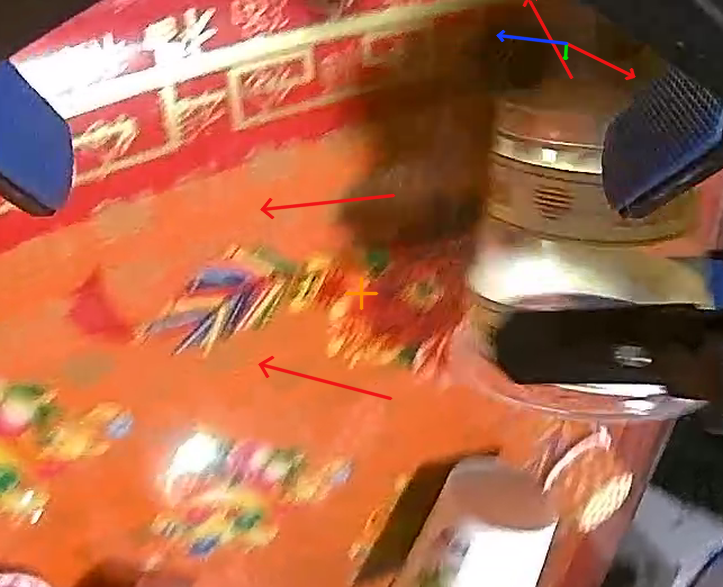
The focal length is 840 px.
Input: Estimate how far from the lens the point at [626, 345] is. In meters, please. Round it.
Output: 0.17
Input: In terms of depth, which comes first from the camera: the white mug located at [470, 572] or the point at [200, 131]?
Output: point at [200, 131]
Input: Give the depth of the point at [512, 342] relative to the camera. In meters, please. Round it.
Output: 0.19
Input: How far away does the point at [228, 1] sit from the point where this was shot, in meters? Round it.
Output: 0.19
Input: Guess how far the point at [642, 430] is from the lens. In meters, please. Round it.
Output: 0.47
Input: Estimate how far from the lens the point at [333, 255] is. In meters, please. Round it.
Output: 0.25
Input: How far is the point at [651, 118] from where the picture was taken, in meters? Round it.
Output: 0.11
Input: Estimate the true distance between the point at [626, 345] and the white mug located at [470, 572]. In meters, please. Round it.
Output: 0.19
